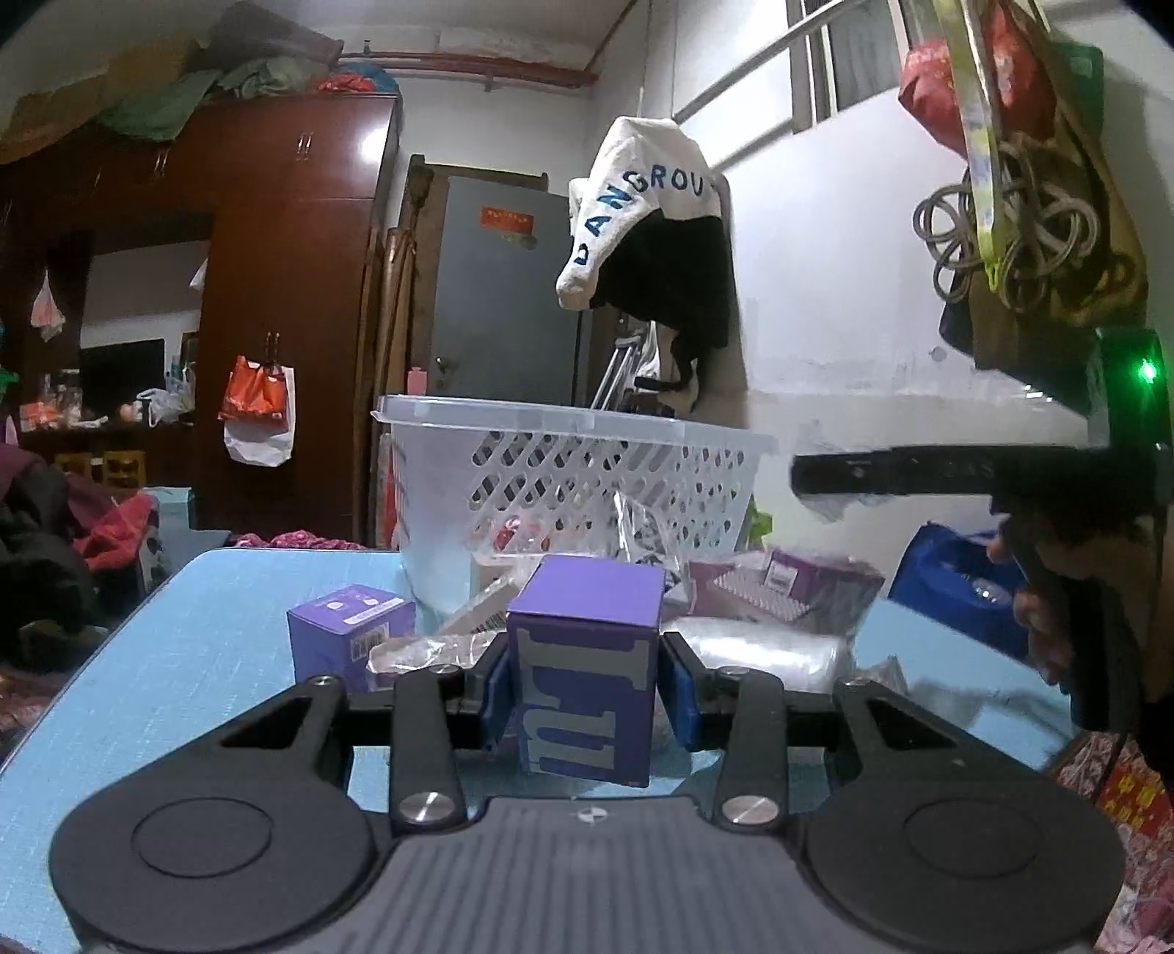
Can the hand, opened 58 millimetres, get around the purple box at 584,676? yes
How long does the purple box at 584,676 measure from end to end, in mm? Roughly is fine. 60
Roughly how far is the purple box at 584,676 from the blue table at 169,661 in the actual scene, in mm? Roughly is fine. 228
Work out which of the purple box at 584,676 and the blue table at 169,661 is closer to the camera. purple box
